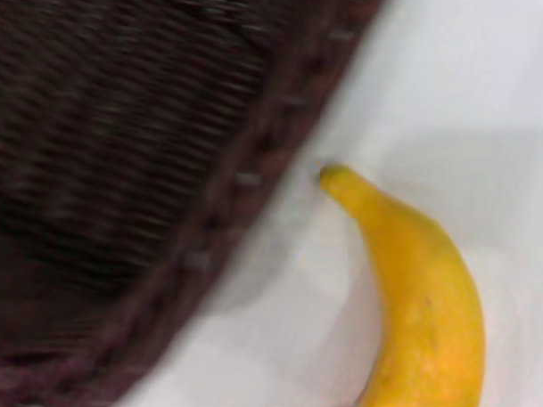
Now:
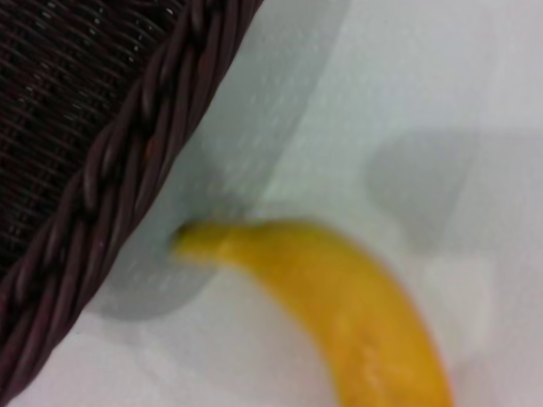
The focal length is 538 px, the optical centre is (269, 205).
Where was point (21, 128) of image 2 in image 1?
[115, 136]
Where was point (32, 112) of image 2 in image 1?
[124, 121]
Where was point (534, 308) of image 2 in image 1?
out of view
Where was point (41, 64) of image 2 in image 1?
[132, 76]
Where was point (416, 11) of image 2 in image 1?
[486, 25]
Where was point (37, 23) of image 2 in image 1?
[127, 37]
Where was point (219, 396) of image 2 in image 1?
[299, 391]
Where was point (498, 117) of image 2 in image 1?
out of view
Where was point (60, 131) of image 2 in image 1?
[150, 139]
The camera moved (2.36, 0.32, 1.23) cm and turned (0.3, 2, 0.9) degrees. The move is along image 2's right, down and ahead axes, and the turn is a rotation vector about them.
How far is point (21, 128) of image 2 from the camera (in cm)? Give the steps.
Same point in image 1: (115, 136)
Lens distortion: small
With the camera's turn undone = (115, 136) rotated by (-0.3, -2, -0.9) degrees = (94, 141)
Parallax in x = 94 - 21 = 73 px
Pixels from centre = 94 - 269 = -175 px
Depth = (focal length * move right - pixels from centre * move ahead) / parallax = (538 * 2.36 - (-175) * 1.23) / 73 = (1269.68 - (-215.25)) / 73 = 1484.93 / 73 = 20.3 cm
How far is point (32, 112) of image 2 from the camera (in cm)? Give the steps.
Same point in image 1: (124, 121)
Lens distortion: small
With the camera's turn undone = (124, 121) rotated by (-0.3, -2, -0.9) degrees = (102, 126)
Parallax in x = 102 - 32 = 70 px
Pixels from centre = 102 - 269 = -167 px
Depth = (focal length * move right - pixels from centre * move ahead) / parallax = (538 * 2.36 - (-167) * 1.23) / 70 = (1269.68 - (-205.41)) / 70 = 1475.09 / 70 = 21.1 cm
